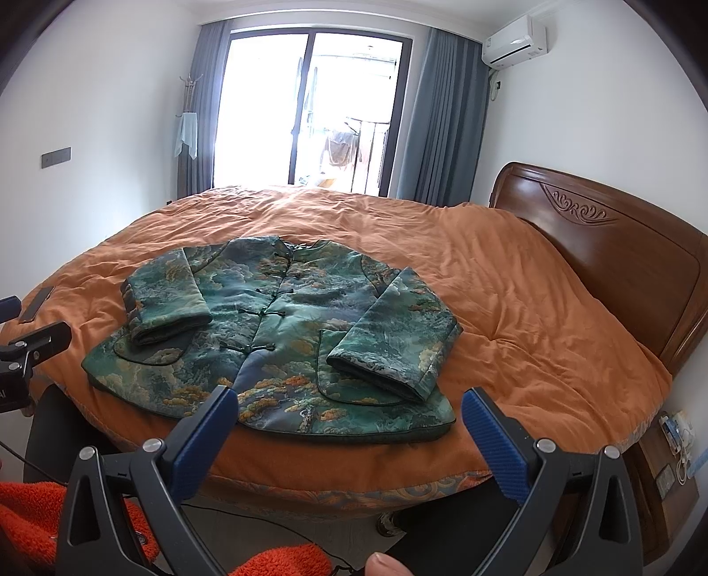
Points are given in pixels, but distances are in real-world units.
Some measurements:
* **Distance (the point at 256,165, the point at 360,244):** 96.2 inches
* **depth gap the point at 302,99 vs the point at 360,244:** 51.6 inches
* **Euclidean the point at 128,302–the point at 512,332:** 33.0 inches
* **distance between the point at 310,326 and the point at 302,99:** 112.2 inches
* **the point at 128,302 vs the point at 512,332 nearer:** the point at 128,302
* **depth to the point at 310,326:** 17.3 inches
